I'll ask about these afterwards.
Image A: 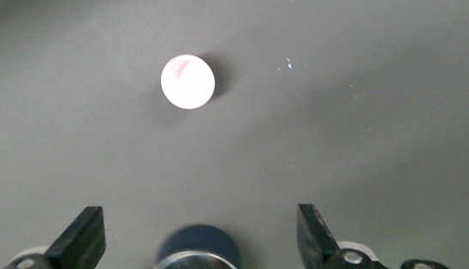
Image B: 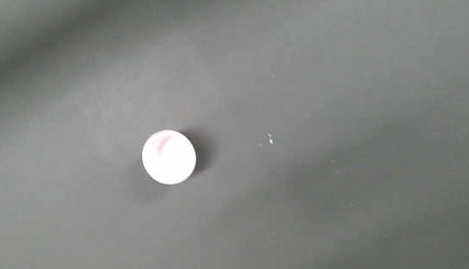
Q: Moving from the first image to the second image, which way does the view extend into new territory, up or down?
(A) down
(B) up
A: B
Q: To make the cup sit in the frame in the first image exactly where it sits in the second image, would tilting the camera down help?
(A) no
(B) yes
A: A
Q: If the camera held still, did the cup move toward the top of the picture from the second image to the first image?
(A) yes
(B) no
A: A
